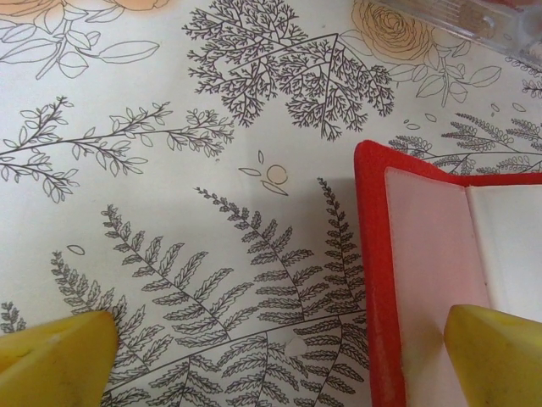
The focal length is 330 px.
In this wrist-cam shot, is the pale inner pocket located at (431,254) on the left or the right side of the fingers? The pale inner pocket located at (431,254)? right.
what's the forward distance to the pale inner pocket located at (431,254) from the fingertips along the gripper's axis It's 0.5 inches.
